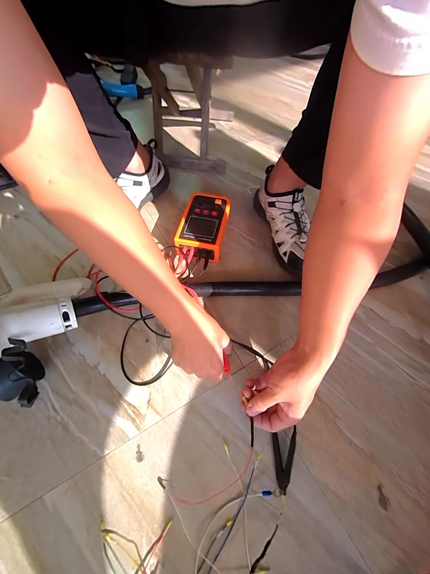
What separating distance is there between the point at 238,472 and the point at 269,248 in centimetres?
44.5

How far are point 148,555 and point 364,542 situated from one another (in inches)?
11.47

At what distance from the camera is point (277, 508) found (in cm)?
31.6

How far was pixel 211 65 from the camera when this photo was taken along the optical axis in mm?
462

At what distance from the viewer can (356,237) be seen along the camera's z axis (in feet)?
0.856

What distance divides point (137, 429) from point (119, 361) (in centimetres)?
11.7

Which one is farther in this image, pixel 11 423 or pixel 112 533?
pixel 11 423

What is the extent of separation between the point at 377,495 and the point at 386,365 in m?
0.202

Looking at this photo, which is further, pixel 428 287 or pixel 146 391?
pixel 428 287

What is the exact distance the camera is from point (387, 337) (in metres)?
0.457

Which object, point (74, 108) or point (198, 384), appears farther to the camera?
point (198, 384)

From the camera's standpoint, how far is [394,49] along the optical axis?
15.9 centimetres

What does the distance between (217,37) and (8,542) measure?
87.7 cm

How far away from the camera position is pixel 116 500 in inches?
12.90

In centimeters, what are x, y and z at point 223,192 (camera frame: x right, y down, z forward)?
(2.6, -27.2, 65.6)

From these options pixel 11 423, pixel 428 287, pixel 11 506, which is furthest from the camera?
pixel 428 287

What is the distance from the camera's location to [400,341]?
452 mm

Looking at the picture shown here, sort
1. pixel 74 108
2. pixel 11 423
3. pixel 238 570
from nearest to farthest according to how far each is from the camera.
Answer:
1. pixel 74 108
2. pixel 238 570
3. pixel 11 423

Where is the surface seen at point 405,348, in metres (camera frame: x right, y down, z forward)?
(0.372, 0.119, 0.445)

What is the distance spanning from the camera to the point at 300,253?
0.470 metres

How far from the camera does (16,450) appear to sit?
0.355m

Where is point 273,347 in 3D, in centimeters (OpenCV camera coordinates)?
(11.2, 11.5, 43.5)

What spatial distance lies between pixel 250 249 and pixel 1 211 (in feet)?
2.215
